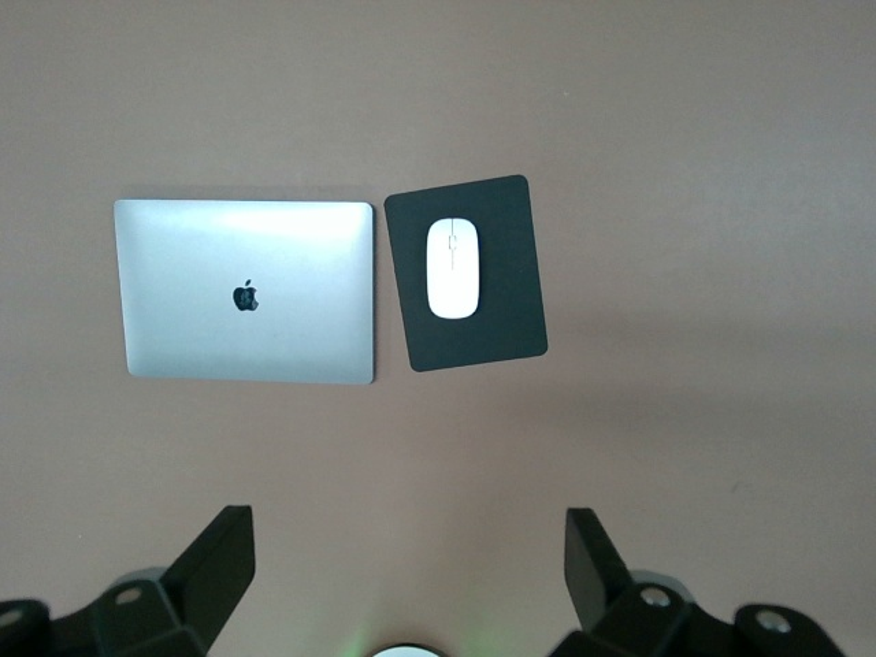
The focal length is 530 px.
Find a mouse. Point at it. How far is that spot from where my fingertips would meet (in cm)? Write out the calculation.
Where the fingertips would meet: at (409, 534), depth ≈ 16.4 cm
Mouse: at (452, 242), depth ≈ 59.1 cm
Ahead = object depth − fingertip depth = 59.1 − 16.4 = 42.7 cm
Right of the fingertips ≈ 2.2 cm
Down from the fingertips ≈ -16.4 cm
Distance = √(ahead² + right² + down²) = √(42.7² + 2.2² + (-16.4)²) = 45.8 cm
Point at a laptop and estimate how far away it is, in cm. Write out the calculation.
Position in the image: (244, 290)
Opposite edges: (121, 289), (372, 293)
Size in the image = √((372 − 121)² + (293 − 289)²) = 251 px
Physical size ≈ 30.5 cm
Depth = focal length × physical size / size in the image = 530 × 30.5 / 251 = 64.4 cm
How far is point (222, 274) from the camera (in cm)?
62.1
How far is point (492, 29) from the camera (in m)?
0.570
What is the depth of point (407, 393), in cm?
64.4
